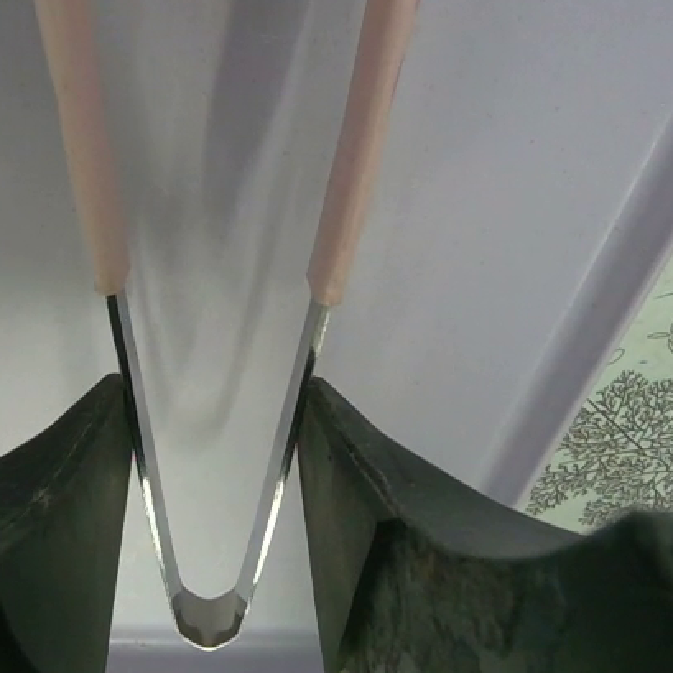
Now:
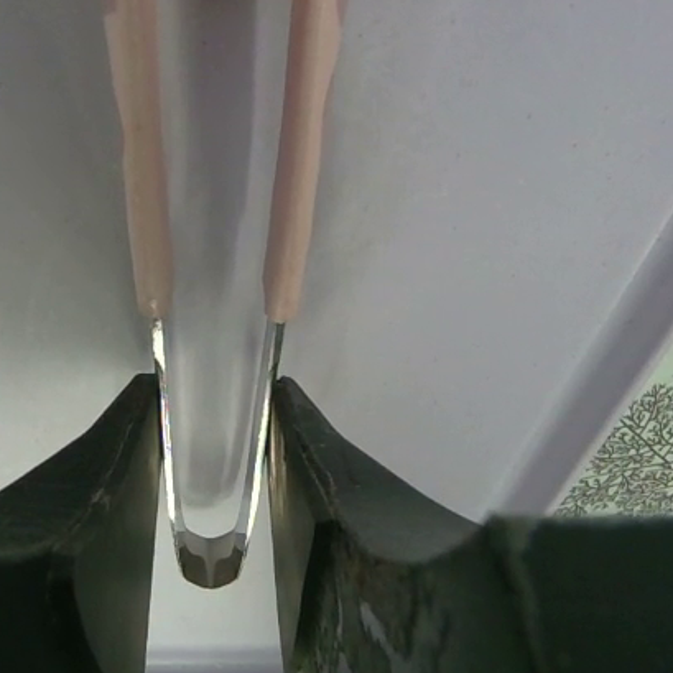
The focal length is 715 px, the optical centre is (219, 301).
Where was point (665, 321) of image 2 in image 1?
[624, 305]
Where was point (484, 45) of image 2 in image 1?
[445, 51]
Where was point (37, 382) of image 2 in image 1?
[50, 358]
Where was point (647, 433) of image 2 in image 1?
[620, 419]
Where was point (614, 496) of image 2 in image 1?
[593, 482]
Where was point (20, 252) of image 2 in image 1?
[38, 236]
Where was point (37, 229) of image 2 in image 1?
[53, 215]
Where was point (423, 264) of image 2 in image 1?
[399, 250]
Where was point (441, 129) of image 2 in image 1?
[410, 126]
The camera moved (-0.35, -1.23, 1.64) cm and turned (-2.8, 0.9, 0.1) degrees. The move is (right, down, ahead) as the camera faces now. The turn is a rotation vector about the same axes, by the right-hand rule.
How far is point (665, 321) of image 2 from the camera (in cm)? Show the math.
In image 1: (624, 305)
Lens distortion: small
With the camera's turn undone = (624, 305) rotated by (2.8, -0.9, -0.1) degrees = (610, 269)
Disparity in x = 610 - 665 = -55 px
Pixels from centre = 610 - 219 = 391 px
Depth = (focal length * move right - pixels from centre * move ahead) / disparity = (715 * (-0.35) - 391 * 1.64) / (-55) = (-250.25 - 641.24) / (-55) = -891.49 / (-55) = 16.2 cm
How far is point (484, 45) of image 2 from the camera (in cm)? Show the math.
In image 1: (445, 51)
Lens distortion: small
With the camera's turn undone = (445, 51) rotated by (2.8, -0.9, -0.1) degrees = (436, 12)
Disparity in x = 436 - 484 = -48 px
Pixels from centre = 436 - 219 = 217 px
Depth = (focal length * move right - pixels from centre * move ahead) / disparity = (715 * (-0.35) - 217 * 1.64) / (-48) = (-250.25 - 355.88) / (-48) = -606.13 / (-48) = 12.6 cm
